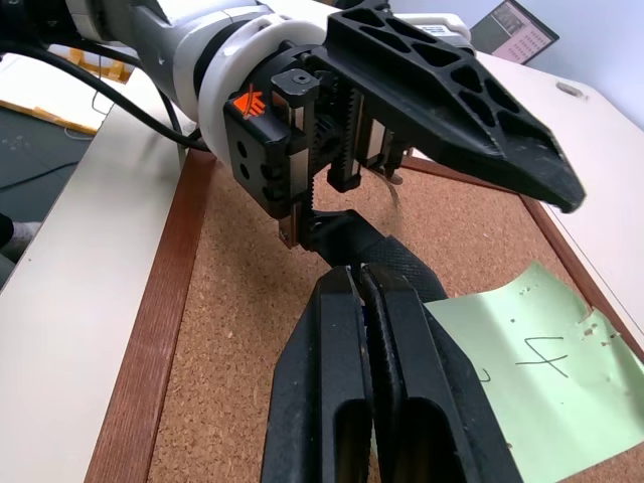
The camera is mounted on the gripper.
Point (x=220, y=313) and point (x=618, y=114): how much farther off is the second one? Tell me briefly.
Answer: Point (x=618, y=114) is 53.7 centimeters farther back.
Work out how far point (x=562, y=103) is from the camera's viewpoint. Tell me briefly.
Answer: Somewhere near 65.0 centimeters.
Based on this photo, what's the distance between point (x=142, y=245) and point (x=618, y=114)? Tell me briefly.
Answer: It comes to 85.3 centimeters.
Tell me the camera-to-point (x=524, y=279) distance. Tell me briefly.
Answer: Point (x=524, y=279) sits about 13.9 centimeters away.
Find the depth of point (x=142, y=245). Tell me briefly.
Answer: I'd estimate 19.7 centimeters.
